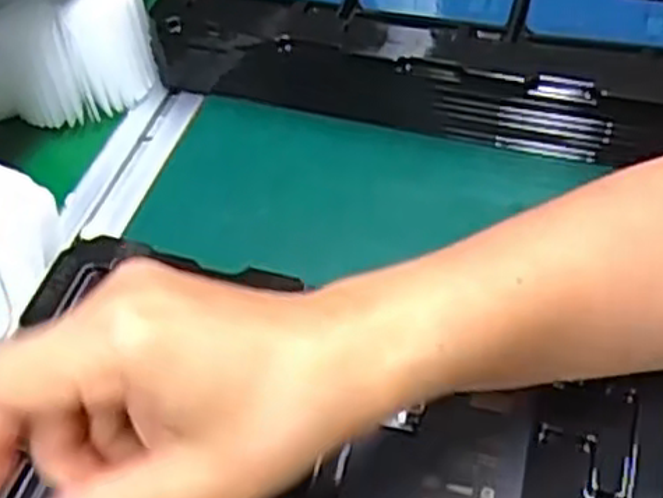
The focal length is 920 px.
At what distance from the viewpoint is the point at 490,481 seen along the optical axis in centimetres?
35.8

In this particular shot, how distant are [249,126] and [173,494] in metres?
0.301

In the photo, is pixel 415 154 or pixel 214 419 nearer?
pixel 214 419

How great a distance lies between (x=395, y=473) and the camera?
14.21 inches

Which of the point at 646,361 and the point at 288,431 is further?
the point at 646,361

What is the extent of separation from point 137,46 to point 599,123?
0.885 feet

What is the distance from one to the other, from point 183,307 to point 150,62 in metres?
0.321

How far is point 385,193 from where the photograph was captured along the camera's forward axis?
50.8 cm

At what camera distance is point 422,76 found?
1.630 feet

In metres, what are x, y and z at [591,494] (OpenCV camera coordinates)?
(0.098, 0.093, 0.356)

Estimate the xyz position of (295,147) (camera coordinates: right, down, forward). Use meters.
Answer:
(-0.021, -0.058, 0.515)

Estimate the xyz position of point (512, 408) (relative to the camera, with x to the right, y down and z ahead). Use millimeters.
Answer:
(72, 63, 373)

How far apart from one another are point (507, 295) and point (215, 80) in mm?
290

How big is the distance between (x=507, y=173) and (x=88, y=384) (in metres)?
0.314

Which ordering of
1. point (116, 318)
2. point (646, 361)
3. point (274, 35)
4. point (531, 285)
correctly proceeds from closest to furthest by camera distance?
point (116, 318) < point (531, 285) < point (646, 361) < point (274, 35)

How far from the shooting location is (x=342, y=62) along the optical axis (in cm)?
50.5

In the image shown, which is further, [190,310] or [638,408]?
[638,408]

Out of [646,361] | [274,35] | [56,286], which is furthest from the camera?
[274,35]

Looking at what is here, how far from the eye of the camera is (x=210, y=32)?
523mm

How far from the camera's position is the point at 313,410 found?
0.874 ft

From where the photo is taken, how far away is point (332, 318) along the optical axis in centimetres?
28.9

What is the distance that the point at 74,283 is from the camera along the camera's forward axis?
42.5cm

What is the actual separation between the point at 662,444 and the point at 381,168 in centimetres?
21.4
